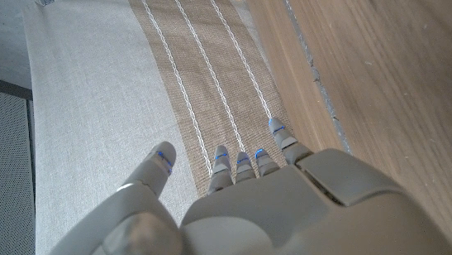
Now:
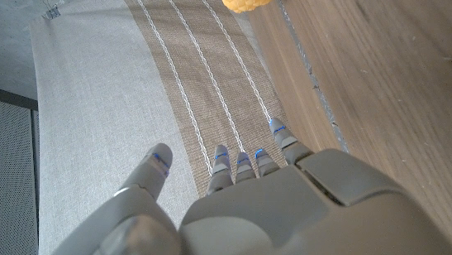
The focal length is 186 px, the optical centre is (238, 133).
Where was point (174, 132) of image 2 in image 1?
[172, 125]
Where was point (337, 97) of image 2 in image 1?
[339, 90]
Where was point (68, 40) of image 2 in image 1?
[63, 27]
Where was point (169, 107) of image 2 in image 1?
[167, 99]
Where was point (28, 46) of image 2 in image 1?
[22, 34]
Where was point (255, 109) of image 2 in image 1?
[255, 103]
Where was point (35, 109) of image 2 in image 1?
[31, 99]
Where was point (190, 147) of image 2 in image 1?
[188, 140]
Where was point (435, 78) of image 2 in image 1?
[447, 70]
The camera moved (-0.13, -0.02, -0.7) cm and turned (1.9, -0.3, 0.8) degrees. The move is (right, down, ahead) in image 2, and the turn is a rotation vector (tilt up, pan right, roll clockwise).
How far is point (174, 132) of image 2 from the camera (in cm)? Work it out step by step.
In image 1: (172, 125)
Lens distortion: small
Without the rotation = (172, 125) rotated by (-1.9, 0.3, -0.8) degrees = (173, 132)
Disparity in x = 173 - 174 = -1 px, too small to triangulate
Depth by eye ~ 56.0 cm
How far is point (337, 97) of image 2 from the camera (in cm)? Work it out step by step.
In image 1: (339, 90)
Lens distortion: small
Without the rotation = (339, 90) rotated by (-1.9, 0.3, -0.8) degrees = (339, 95)
Disparity in x = 339 - 337 = 2 px, too small to triangulate
Depth by eye ~ 23.1 cm
